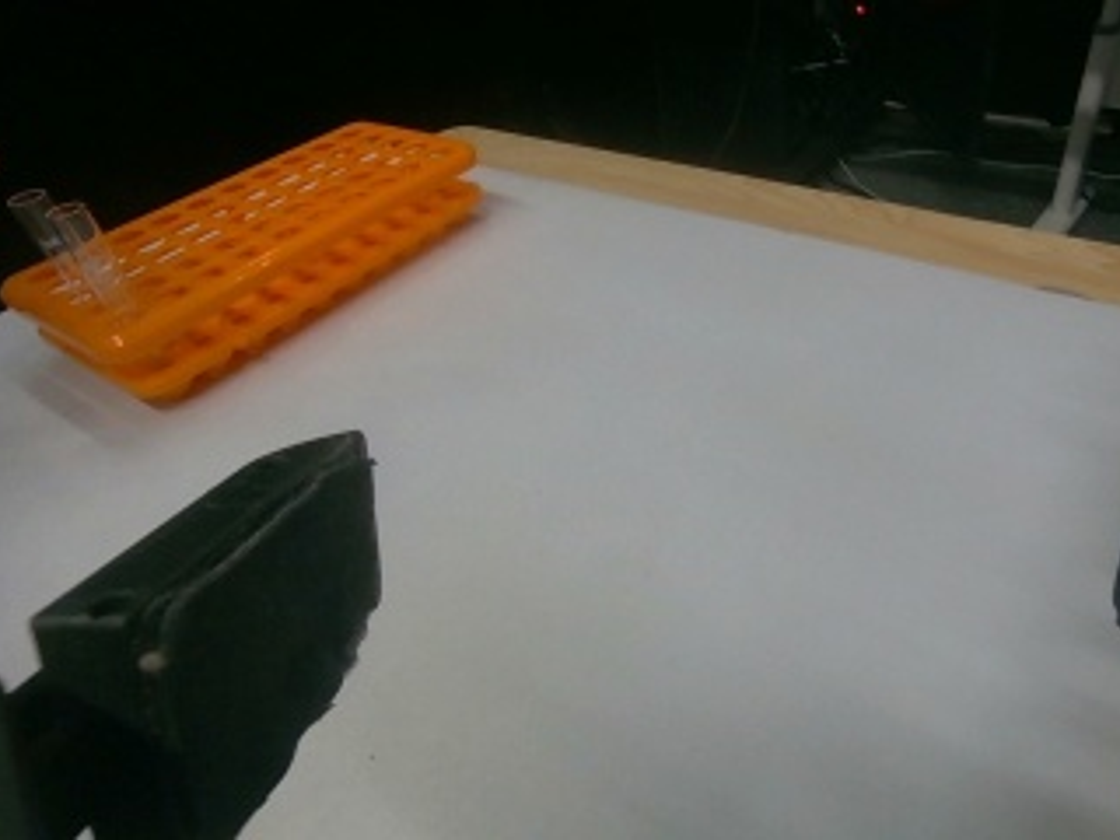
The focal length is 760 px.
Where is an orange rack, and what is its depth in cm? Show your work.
Location: (243, 260)
Edge pixels: (68, 349), (470, 167)
Size in pixels = √((470 − 68)² + (349 − 167)²) = 441 px
True size ≈ 23.5 cm
Distance from the camera = focal length × true size ÷ size in pixels = 760 × 23.5 ÷ 441 = 40.5 cm
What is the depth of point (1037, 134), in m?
1.951
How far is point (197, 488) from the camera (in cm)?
33.3
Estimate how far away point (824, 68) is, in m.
1.741
